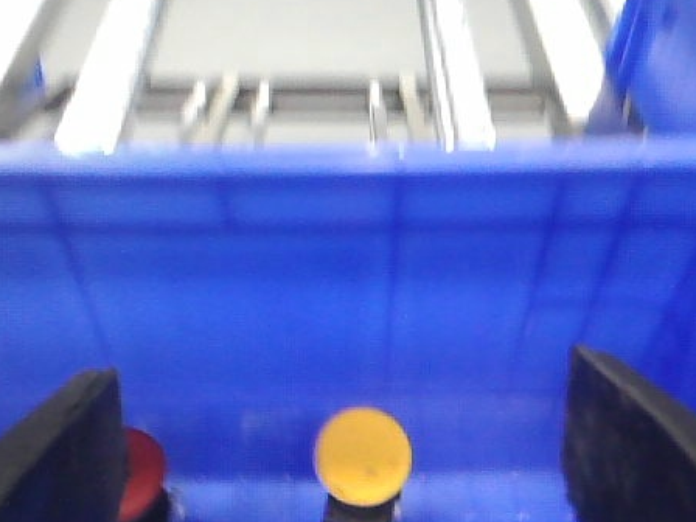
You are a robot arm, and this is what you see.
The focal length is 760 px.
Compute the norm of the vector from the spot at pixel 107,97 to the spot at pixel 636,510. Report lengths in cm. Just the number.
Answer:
58
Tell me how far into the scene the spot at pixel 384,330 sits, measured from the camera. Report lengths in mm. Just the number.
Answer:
368
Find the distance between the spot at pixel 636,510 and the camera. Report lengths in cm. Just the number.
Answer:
10
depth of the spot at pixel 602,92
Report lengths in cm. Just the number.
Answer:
58
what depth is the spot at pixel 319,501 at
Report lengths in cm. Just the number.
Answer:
38
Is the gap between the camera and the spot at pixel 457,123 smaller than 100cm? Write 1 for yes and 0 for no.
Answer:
1
